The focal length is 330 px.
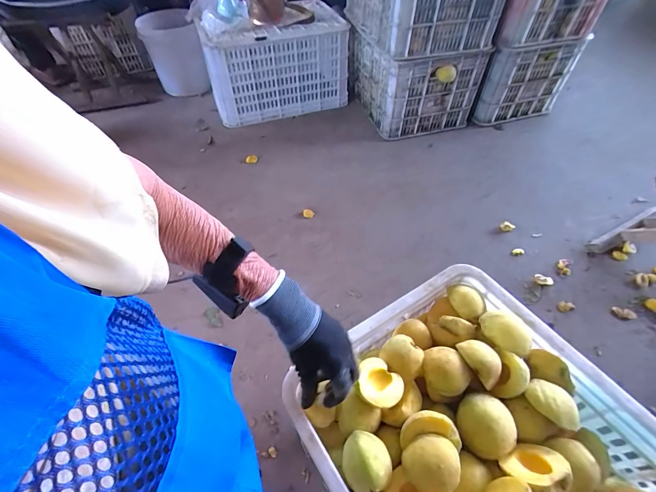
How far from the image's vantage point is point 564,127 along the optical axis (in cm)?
128.9

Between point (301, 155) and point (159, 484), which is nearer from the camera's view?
point (159, 484)

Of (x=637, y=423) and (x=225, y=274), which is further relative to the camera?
(x=637, y=423)

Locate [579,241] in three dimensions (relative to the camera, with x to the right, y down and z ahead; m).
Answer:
(0.693, -0.013, 0.917)

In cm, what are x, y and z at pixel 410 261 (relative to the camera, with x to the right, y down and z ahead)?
(22.4, 4.1, 89.6)

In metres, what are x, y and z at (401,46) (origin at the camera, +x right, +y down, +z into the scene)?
(0.216, -0.586, 0.976)

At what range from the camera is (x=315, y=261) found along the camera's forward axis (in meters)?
0.89

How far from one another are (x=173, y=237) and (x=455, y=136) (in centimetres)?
117.6

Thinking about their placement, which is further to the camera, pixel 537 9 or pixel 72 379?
pixel 537 9

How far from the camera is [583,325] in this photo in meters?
0.77

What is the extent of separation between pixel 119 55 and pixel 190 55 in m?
0.51

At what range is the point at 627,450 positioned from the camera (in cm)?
42.9

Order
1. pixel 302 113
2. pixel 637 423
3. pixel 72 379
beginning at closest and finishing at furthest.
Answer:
pixel 72 379, pixel 637 423, pixel 302 113

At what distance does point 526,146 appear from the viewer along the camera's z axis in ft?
3.89

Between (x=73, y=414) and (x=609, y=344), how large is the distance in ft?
3.17

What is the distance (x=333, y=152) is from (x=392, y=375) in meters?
0.93

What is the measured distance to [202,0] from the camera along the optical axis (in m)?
1.16

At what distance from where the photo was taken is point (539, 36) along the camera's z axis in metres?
1.08

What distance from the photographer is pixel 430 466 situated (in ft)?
1.17

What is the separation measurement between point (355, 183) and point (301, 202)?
0.19 meters

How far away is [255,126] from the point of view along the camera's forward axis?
1239 millimetres

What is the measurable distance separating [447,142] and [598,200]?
0.50 m

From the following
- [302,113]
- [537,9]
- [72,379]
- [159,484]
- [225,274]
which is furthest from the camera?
[302,113]
